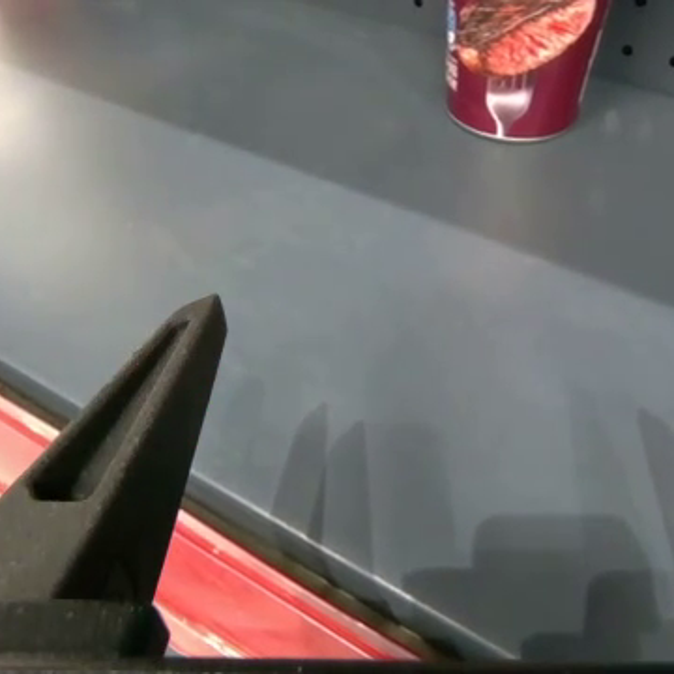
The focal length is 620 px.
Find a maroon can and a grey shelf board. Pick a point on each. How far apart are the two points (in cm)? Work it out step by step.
Maroon can: pixel (521, 40), depth ≈ 25.8 cm
Grey shelf board: pixel (105, 160), depth ≈ 27.7 cm
Offset in the image plane ≈ 19.0 cm
Depth offset = 27.7 - 25.8 = 1.9 cm
Total distance = √(offset in the image plane² + depth offset²) = √(19.0² + 1.9²) = 19.1 cm
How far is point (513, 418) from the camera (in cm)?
20.3
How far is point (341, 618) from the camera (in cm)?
16.1
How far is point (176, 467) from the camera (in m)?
0.099
